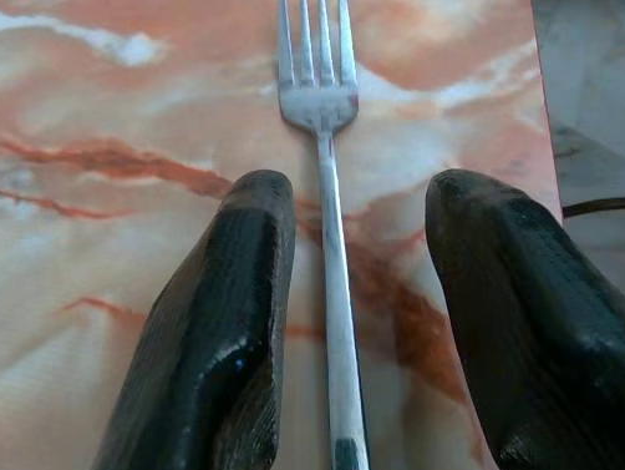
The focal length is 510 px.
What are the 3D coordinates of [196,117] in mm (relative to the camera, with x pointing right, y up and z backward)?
(-33, 33, -140)

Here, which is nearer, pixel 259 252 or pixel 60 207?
pixel 259 252

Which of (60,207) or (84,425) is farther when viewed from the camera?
(60,207)

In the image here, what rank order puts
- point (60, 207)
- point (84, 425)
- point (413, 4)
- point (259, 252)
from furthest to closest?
point (413, 4)
point (60, 207)
point (84, 425)
point (259, 252)

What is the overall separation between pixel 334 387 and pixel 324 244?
1.27 inches

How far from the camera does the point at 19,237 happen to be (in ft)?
0.40

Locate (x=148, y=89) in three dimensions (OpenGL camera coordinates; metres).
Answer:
(-0.049, 0.044, -0.146)

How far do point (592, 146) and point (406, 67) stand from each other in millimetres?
1106

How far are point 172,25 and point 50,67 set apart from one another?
0.04m

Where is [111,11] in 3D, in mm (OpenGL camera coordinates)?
(-70, 77, -167)

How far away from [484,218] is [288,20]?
0.360ft

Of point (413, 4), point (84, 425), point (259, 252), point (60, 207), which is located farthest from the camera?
point (413, 4)

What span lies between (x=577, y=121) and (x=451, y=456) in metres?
1.22

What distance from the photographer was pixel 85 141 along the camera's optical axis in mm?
136

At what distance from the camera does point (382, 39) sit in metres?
0.15

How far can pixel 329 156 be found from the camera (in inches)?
4.98

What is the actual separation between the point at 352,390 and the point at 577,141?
1173 millimetres

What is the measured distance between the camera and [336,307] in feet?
0.34

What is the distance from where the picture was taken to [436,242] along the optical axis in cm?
9.6

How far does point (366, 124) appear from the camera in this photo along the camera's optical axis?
137 mm

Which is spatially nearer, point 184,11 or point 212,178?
point 212,178

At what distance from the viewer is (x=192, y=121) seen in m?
0.14

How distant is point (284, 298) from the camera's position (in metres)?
0.07
